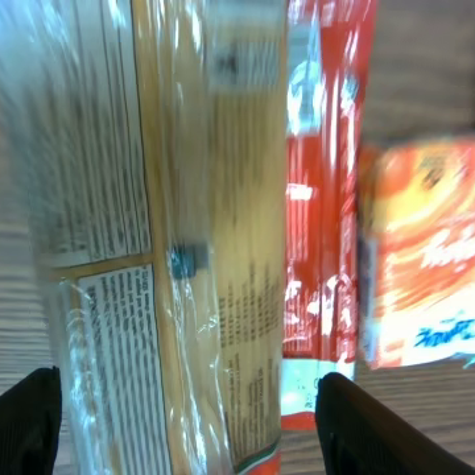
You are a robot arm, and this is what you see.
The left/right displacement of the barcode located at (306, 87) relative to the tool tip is three centimetres to the right.
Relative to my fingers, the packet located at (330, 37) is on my right.
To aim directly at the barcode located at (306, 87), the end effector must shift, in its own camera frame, up.
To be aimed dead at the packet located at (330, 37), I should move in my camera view up.
